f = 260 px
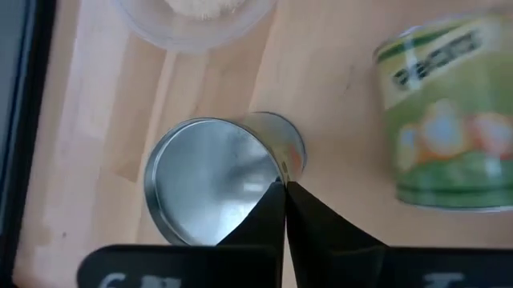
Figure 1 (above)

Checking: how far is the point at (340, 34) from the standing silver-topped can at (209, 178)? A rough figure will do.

~6 in

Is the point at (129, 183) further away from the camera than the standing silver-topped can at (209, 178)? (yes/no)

yes

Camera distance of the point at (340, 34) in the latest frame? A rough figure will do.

~8 in

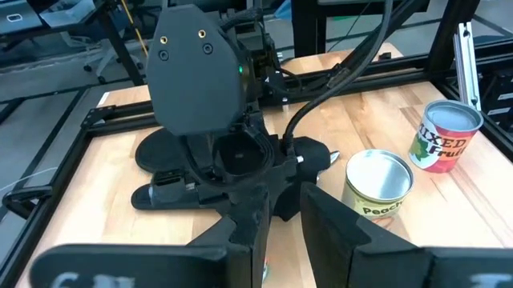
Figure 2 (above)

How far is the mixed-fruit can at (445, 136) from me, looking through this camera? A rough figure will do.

~13 in

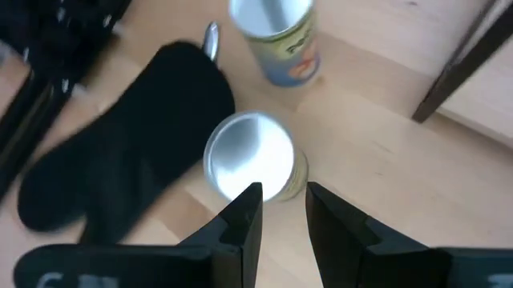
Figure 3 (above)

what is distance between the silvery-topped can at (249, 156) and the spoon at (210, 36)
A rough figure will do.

~8 in

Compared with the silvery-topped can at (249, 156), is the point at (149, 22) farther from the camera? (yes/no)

yes

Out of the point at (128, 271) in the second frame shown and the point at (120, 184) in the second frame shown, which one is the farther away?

the point at (120, 184) in the second frame shown

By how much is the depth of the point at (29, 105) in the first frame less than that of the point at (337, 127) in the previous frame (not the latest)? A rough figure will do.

7 in

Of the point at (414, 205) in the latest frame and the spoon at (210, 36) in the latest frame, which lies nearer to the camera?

the point at (414, 205) in the latest frame

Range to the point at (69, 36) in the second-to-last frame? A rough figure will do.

~91 in

